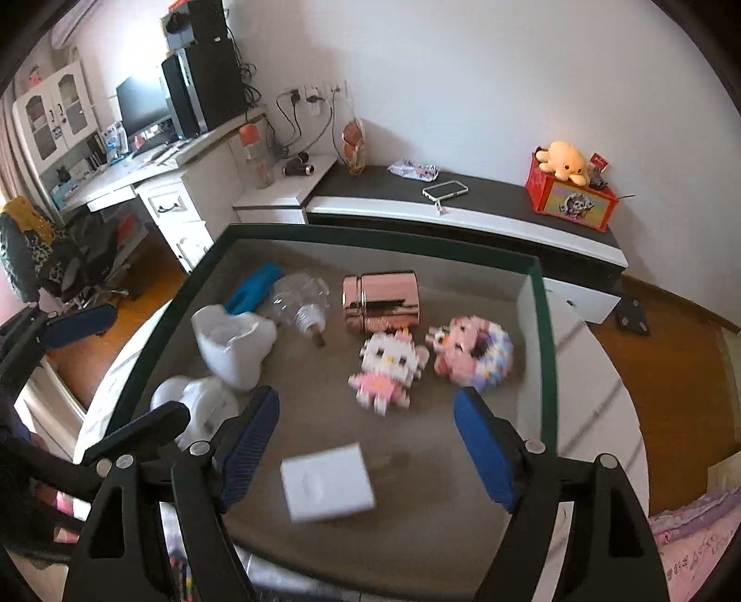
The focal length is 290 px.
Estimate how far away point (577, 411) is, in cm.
16.6
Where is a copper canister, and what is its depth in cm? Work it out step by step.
Position in the image: (376, 302)
Edge pixels: (343, 305), (418, 299)
Apparent span = sqrt((418 - 343)^2 + (305 - 299)^2) = 75 px
True span: about 5.3 cm
Depth = focal length * true span / apparent span = 290 * 5.3 / 75 = 20.5 cm
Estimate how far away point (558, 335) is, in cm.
20.6
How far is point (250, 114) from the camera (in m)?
0.86
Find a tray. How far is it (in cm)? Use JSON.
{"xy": [430, 538], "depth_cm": 13.2}
